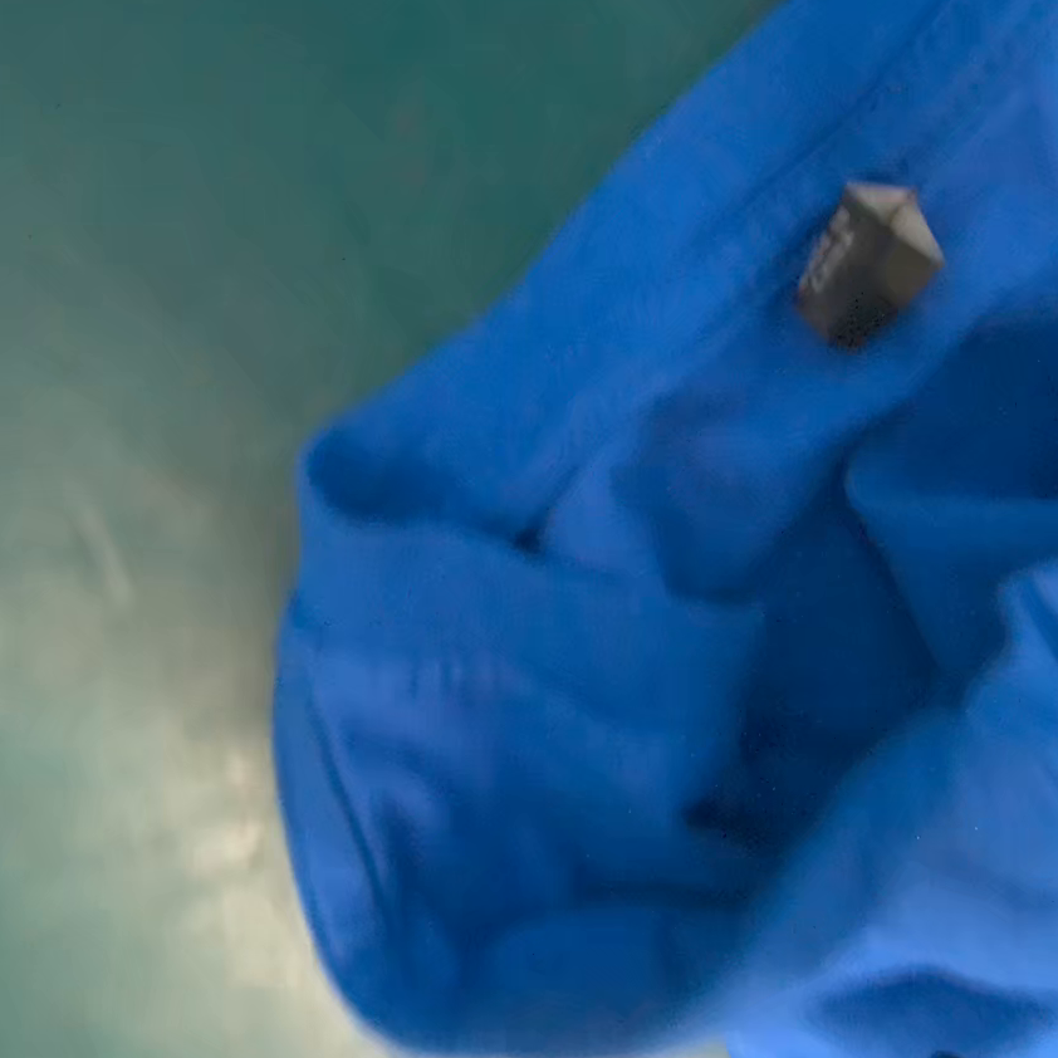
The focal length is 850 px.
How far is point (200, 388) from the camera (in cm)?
10.5
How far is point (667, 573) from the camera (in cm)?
11.7
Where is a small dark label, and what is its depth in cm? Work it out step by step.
Location: (871, 264)
Edges: (818, 238), (918, 295)
Size in pixels = √((918 − 818)² + (295 − 238)²) = 115 px
Real size ≈ 1.5 cm
Depth = focal length × real size ÷ size in pixels = 850 × 1.5 ÷ 115 = 11.1 cm
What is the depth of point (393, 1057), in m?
0.140
